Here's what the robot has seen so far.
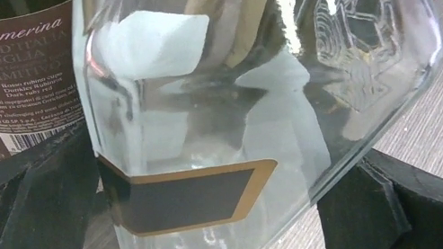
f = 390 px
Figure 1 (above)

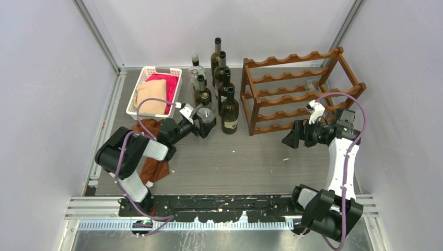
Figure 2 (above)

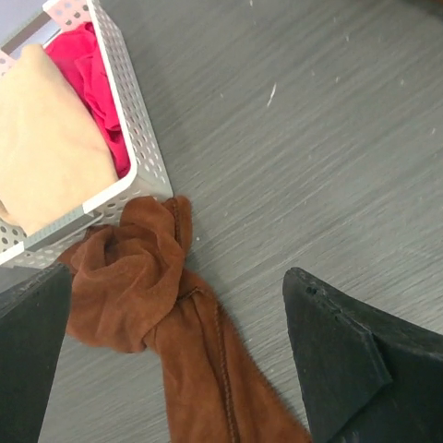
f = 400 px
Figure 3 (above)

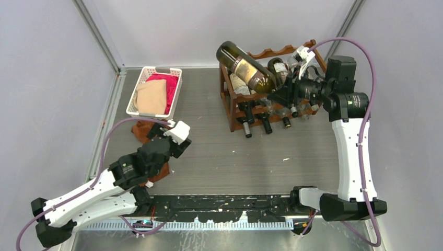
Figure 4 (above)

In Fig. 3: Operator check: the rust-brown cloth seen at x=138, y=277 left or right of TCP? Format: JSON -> {"answer": "left"}
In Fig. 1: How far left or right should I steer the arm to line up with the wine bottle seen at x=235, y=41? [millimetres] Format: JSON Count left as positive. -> {"left_mm": -7}
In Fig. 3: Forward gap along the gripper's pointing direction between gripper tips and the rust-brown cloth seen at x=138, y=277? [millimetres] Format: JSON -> {"answer_mm": 96}
